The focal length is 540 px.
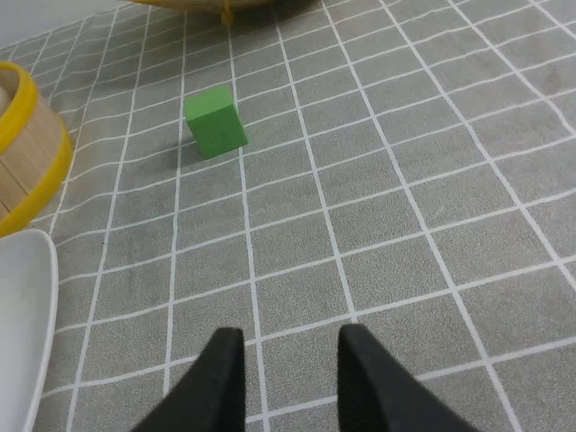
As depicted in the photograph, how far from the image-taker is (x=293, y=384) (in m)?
0.241

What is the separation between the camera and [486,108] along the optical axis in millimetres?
343

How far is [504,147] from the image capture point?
0.314 meters

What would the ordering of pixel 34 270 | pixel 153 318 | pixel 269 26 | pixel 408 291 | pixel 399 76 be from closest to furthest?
pixel 408 291 < pixel 153 318 < pixel 34 270 < pixel 399 76 < pixel 269 26

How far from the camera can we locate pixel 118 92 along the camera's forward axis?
515 mm

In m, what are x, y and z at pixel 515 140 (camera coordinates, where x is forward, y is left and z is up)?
(0.315, -0.128, 0.043)

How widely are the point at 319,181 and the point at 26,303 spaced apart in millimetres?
193

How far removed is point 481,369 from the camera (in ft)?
0.732

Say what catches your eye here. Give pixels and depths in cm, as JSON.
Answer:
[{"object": "plate", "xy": [33, 282], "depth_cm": 33.1}, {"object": "green cube", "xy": [214, 122], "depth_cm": 37.6}]

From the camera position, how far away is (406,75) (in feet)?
1.299

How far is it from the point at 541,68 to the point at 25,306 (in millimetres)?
354

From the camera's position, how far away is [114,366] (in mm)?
277

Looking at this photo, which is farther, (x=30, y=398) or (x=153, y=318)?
(x=153, y=318)

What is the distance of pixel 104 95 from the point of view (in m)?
0.518

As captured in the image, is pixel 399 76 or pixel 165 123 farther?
pixel 165 123

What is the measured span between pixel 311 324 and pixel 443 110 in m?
0.175

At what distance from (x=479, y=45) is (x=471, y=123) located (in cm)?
9.2

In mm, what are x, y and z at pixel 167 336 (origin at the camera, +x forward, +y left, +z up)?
(281, 63, -63)
